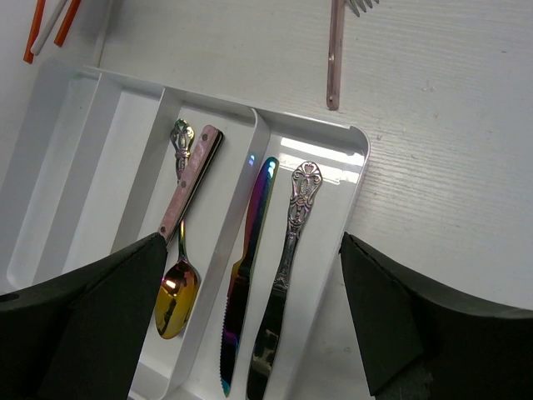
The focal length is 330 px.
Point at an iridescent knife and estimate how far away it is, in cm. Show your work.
Pixel: (258, 206)
Edge pixels: (220, 378), (267, 158)
Apparent span = sqrt((267 - 220)^2 + (378 - 158)^2) = 225 px
Actual span ≈ 20.3 cm
Depth = focal length * actual span / apparent span = 330 * 20.3 / 225 = 29.8 cm
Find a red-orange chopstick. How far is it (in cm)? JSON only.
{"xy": [32, 37], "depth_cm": 40.2}
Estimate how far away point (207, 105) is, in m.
0.315
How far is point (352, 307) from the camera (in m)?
0.130
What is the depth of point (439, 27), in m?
0.270
